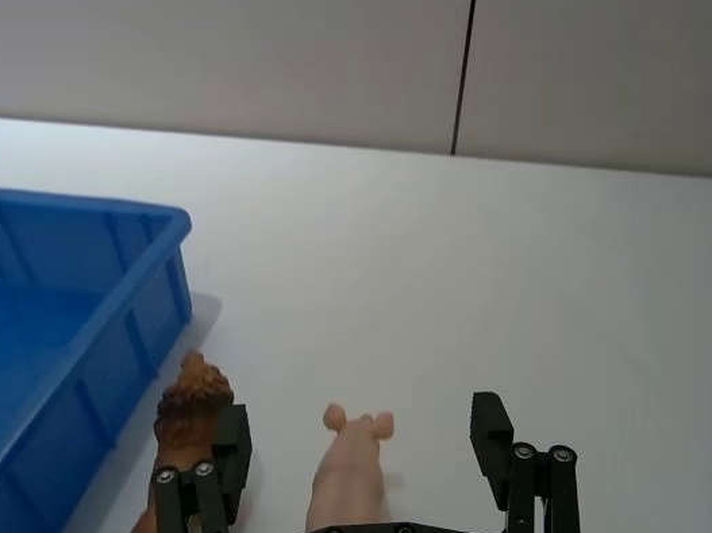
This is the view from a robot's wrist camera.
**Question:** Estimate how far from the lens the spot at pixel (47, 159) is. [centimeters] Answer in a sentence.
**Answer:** The range from the camera to the spot at pixel (47, 159) is 51.7 cm.

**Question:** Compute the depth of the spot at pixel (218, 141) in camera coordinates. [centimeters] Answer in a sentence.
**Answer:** The camera's distance to the spot at pixel (218, 141) comes out to 55.4 cm.

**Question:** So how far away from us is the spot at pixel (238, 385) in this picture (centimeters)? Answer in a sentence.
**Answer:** In this image, the depth of the spot at pixel (238, 385) is roughly 30.0 cm.

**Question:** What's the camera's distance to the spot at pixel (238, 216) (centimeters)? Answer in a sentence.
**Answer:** By my estimate, the spot at pixel (238, 216) is 44.2 cm from the camera.

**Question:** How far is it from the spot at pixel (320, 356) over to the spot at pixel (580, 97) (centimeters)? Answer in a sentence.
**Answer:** A string stretched from the spot at pixel (320, 356) to the spot at pixel (580, 97) would measure 34.8 cm.

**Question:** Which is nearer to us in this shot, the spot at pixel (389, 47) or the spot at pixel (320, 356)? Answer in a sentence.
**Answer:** Between the spot at pixel (389, 47) and the spot at pixel (320, 356), the one closer to the camera is the spot at pixel (320, 356).

